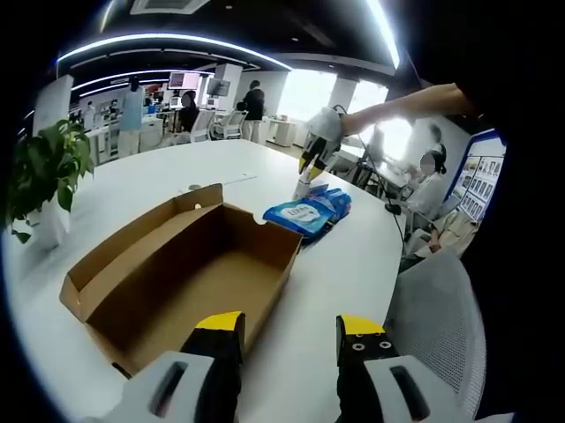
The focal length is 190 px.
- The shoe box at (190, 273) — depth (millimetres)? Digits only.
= 271
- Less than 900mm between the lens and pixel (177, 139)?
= No
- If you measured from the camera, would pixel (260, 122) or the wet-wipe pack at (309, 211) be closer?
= wet-wipe pack at (309, 211)
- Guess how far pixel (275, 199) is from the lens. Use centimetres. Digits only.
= 56
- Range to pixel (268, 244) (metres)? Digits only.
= 0.31
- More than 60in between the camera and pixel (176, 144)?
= Yes
